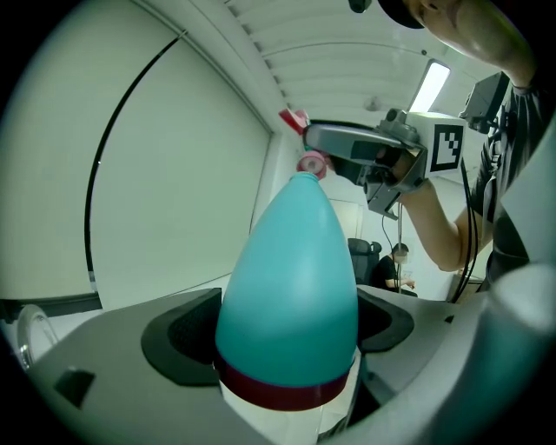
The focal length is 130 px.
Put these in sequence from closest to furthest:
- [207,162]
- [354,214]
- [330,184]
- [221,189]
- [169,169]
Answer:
[169,169]
[207,162]
[221,189]
[354,214]
[330,184]

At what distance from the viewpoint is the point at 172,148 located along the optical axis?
764 mm

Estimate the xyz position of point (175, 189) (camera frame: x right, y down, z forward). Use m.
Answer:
(-0.865, -0.269, 0.886)

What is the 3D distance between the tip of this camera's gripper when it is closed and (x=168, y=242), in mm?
1245

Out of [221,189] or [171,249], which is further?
[221,189]

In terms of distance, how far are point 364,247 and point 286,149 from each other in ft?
6.457

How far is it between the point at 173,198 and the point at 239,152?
941mm

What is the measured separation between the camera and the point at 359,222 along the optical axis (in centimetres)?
214.8

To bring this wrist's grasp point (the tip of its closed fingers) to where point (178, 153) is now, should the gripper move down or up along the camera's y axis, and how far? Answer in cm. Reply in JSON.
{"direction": "up", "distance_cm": 61.2}

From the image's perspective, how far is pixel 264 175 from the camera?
6.569 feet

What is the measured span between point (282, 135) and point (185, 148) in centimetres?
158.2

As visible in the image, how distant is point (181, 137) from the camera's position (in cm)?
79.6

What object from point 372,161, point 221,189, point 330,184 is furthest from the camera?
point 330,184

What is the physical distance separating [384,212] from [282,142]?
2243 mm

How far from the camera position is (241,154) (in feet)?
4.861

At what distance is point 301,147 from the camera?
2.601m

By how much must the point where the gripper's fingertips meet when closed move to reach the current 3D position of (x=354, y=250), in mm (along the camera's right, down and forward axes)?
(802, 262, 1244)

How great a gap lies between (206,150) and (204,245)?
0.954 m

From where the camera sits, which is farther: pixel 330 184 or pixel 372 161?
pixel 330 184

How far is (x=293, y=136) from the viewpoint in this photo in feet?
7.142

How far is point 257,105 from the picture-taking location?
53.88 inches

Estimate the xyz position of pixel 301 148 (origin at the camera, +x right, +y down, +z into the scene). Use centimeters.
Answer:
(43.7, -163.4, 263.2)

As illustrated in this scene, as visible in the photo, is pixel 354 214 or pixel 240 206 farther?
pixel 354 214

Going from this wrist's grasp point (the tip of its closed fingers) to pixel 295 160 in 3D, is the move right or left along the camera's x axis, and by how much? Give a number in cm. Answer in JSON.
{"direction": "right", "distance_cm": 28.9}

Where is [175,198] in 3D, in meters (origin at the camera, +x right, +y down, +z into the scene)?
(-0.873, -0.200, 0.903)

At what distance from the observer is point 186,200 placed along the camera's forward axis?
0.995 m

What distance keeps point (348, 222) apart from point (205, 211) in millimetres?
2161
